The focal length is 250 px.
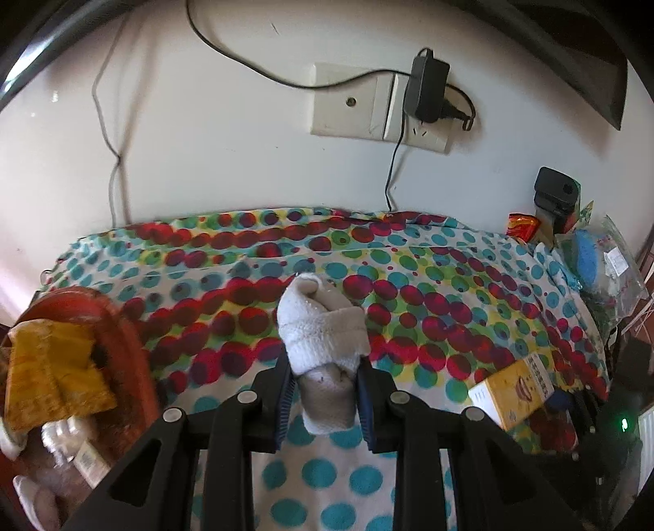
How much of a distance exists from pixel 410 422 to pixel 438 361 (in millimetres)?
166

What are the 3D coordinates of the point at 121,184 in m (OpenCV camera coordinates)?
(-0.281, -0.136, 0.245)

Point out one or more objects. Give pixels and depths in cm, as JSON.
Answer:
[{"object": "yellow box", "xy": [511, 392], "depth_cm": 15.2}, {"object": "red basket", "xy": [123, 327], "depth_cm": 15.3}, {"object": "dotted cloth", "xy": [449, 294], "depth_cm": 26.0}, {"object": "rolled white sock", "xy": [321, 327], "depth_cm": 10.1}]

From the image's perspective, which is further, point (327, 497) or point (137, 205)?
point (137, 205)

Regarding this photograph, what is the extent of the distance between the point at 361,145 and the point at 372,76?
0.286ft

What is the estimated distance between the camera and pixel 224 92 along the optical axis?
19.6cm

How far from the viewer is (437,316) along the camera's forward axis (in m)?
0.24

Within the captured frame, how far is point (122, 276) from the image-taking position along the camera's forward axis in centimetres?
23.3

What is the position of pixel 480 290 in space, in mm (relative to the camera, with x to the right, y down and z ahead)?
(196, 10, 267)

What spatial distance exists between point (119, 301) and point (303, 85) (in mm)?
304

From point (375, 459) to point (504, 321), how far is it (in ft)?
0.70

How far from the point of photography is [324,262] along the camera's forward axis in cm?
27.6

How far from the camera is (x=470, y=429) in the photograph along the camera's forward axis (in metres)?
0.06

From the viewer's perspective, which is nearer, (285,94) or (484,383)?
(484,383)

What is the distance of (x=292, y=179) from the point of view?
0.29m

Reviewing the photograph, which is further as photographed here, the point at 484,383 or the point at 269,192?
the point at 269,192

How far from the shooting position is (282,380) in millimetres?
87

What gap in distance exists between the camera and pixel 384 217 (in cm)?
33.6
